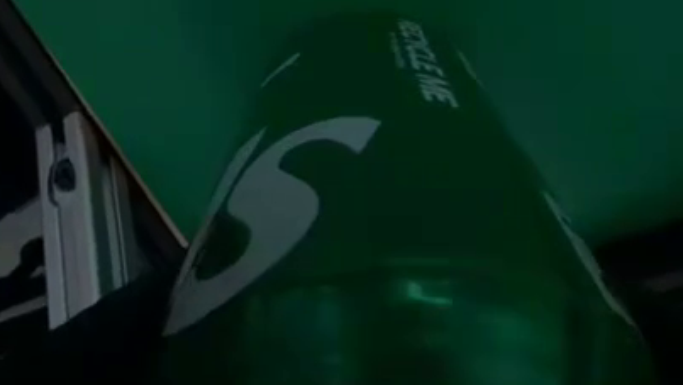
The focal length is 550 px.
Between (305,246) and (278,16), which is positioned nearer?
(305,246)

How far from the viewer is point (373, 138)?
8.4 cm

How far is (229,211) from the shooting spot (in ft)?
0.264

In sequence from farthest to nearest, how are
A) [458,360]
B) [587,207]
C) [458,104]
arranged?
1. [587,207]
2. [458,104]
3. [458,360]

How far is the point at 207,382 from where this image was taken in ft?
0.203

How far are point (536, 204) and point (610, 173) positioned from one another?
0.104m

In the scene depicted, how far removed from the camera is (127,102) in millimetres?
161

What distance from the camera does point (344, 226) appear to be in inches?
2.63

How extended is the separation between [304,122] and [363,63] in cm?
2.7

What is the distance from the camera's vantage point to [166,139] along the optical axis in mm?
167

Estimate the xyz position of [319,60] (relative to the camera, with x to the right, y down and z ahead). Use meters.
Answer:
(-0.005, -0.029, 0.120)

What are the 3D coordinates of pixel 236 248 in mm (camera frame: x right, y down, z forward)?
(-14, 7, 71)

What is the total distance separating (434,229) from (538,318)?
15mm

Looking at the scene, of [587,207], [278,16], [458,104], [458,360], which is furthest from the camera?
[587,207]

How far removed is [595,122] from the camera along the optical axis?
159 mm

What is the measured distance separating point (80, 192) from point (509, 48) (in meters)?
0.129

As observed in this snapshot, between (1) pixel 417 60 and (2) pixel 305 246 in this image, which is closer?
(2) pixel 305 246

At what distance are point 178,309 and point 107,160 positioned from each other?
0.371 feet

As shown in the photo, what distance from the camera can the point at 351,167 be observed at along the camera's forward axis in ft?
0.255

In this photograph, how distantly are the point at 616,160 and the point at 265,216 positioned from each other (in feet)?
0.428

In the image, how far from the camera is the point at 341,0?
0.143 meters

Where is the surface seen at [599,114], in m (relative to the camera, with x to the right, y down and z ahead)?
(0.073, -0.022, 0.158)

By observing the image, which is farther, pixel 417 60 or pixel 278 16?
pixel 278 16
